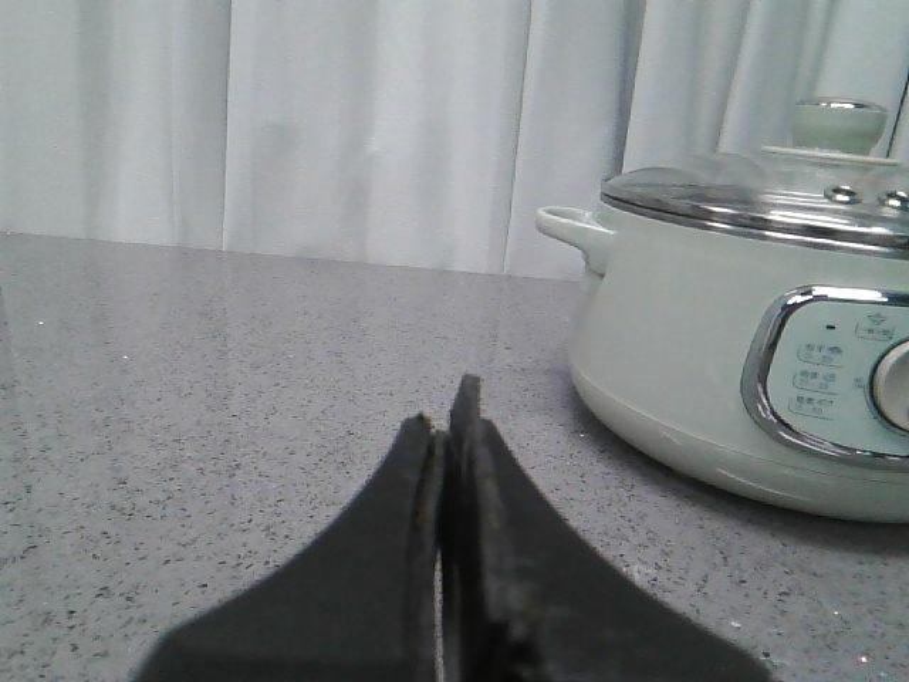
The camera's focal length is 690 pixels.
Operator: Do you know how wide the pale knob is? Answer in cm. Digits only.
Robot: 2.6
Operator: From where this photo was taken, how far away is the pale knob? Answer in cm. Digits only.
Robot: 36.5
